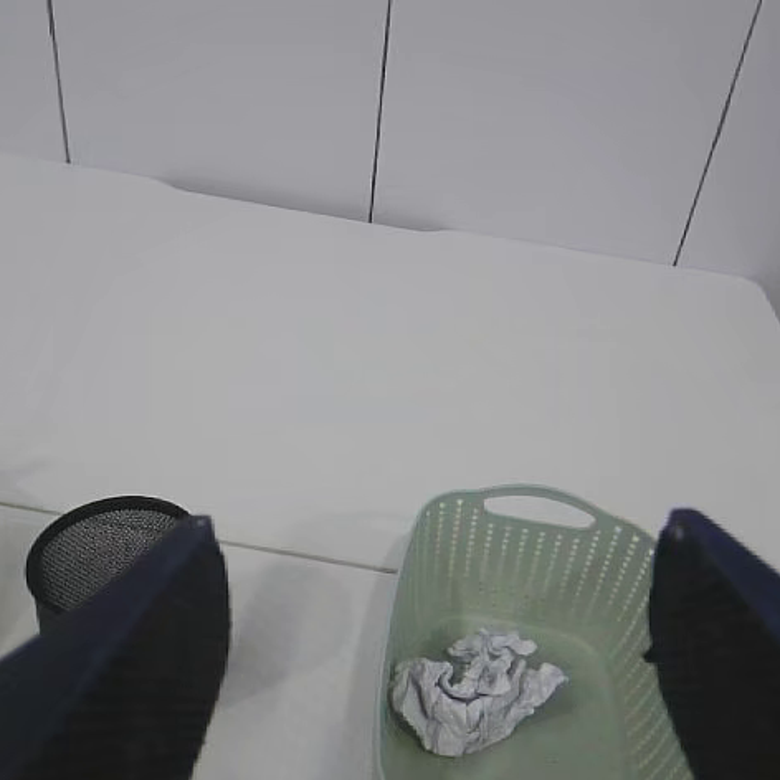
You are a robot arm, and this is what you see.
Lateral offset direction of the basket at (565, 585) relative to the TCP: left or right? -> In this image, the basket at (565, 585) sits on the gripper's right.
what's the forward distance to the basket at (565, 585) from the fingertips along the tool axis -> The approach-axis offset between the TCP and the basket at (565, 585) is 0.309 m.
